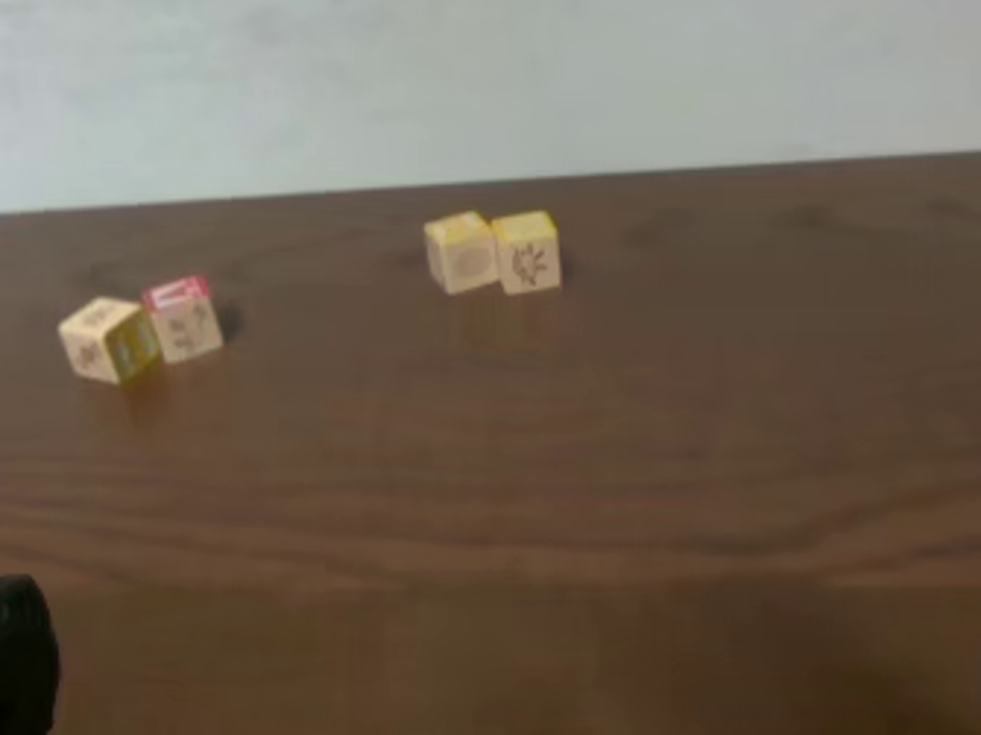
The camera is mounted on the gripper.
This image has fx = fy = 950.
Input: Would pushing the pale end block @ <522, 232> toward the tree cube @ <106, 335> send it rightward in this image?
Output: no
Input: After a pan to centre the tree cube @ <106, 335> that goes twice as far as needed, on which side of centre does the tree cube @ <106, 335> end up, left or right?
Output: right
